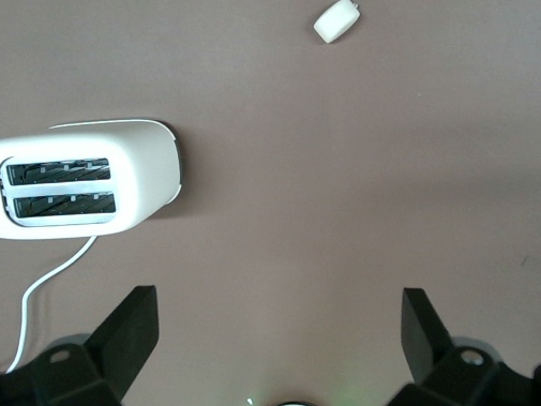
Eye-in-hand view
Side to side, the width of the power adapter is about 4 cm.
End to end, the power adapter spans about 6 cm.
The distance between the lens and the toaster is 53 cm.
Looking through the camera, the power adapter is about 57 cm away.
